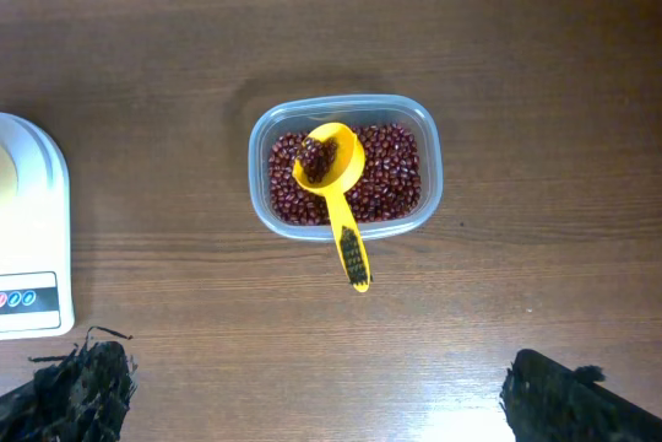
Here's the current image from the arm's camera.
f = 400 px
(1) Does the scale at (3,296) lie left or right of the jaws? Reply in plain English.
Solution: Relative to the gripper, the scale at (3,296) is on the left.
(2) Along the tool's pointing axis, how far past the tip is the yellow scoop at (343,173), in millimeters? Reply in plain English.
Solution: Looking down the gripper's axis, the fingertips are behind the yellow scoop at (343,173) by 245 millimeters.
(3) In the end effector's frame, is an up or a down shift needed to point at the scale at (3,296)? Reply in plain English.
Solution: For pointing at the scale at (3,296), the required vertical shift in the tool frame is down.
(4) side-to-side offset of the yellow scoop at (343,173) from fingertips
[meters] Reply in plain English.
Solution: The left/right displacement of the yellow scoop at (343,173) relative to the tool tip is 0.016 meters to the right.
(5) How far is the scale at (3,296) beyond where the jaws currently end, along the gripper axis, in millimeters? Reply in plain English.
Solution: Along the tool axis, the scale at (3,296) sits beyond the tool tip by 241 millimeters.
